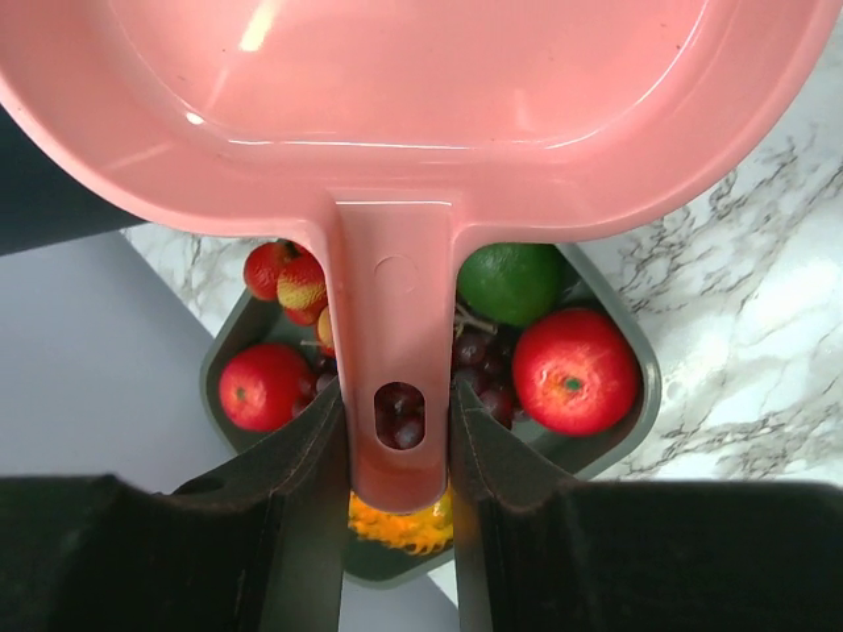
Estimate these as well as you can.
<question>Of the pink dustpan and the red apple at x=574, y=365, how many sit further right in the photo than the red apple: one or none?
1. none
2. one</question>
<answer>1.</answer>
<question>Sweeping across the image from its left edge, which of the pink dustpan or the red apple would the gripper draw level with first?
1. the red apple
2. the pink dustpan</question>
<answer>2.</answer>
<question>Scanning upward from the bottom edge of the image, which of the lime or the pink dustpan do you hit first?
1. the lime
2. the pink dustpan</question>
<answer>1.</answer>
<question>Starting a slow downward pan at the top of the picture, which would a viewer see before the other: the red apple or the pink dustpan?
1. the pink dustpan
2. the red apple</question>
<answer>1.</answer>
